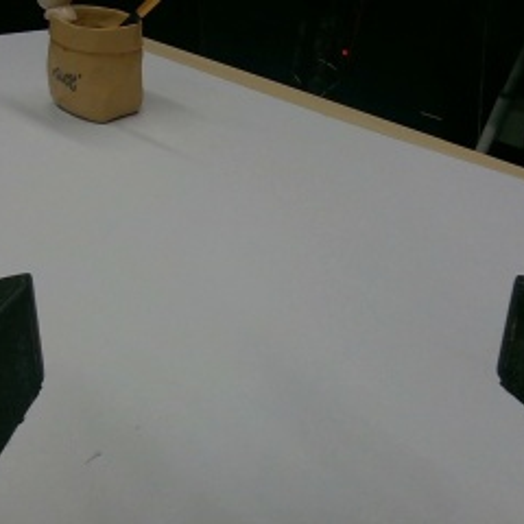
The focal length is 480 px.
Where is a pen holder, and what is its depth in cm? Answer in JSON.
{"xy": [94, 49], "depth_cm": 36.7}
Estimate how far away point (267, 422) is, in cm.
19.1
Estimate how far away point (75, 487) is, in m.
0.164
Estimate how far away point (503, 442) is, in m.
0.194
